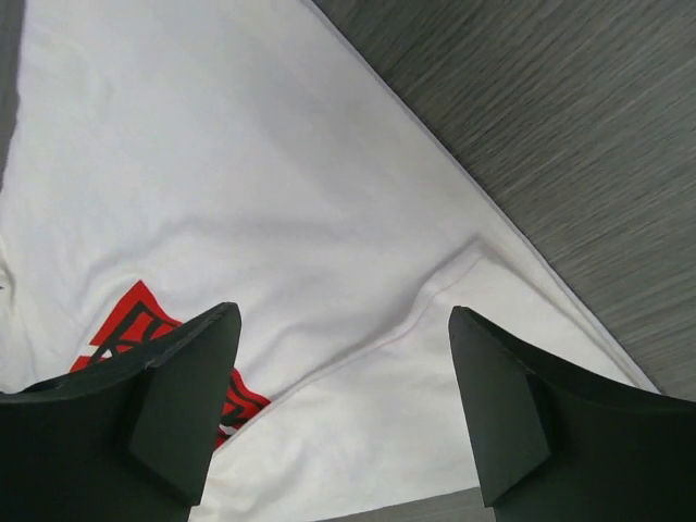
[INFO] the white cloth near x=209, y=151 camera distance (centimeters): 22.3
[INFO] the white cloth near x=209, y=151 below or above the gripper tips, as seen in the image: above
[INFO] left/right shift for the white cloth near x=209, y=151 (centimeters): left by 7.1
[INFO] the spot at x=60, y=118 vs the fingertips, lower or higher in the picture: higher
